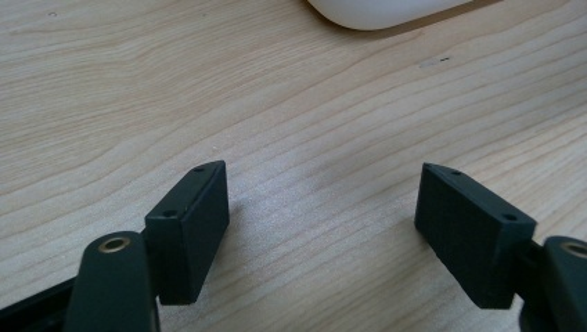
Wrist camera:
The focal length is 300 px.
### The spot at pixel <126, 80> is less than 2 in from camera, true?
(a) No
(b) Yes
a

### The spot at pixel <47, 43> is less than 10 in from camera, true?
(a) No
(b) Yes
b

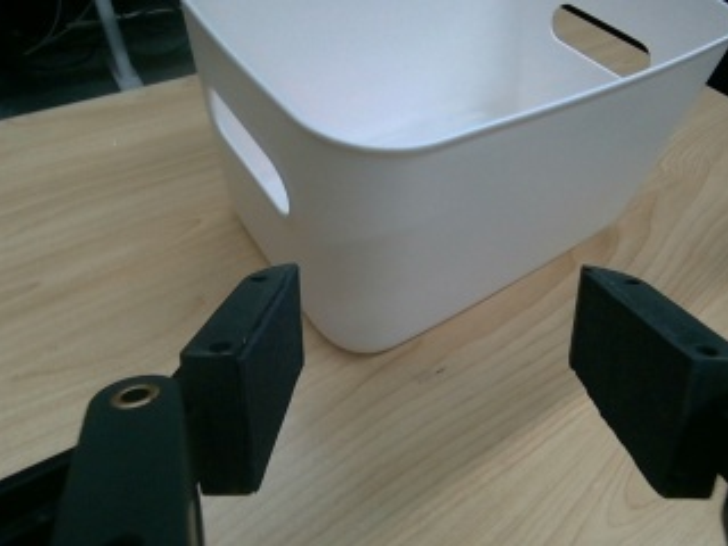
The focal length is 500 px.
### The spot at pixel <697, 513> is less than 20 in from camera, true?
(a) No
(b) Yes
b

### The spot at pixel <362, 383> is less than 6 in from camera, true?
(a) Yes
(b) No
b

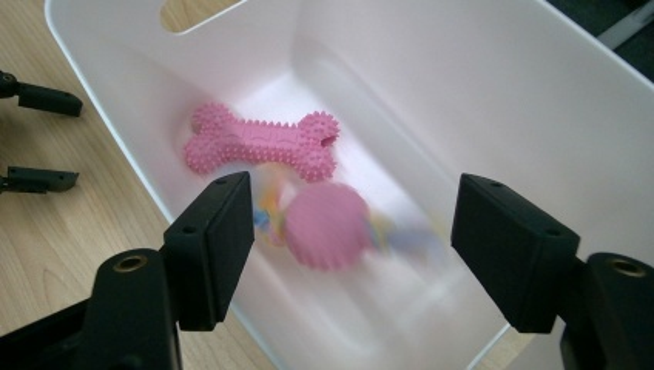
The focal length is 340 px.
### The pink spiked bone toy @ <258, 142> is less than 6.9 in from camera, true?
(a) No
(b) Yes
a

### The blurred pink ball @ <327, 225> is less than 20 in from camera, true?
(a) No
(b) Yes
b

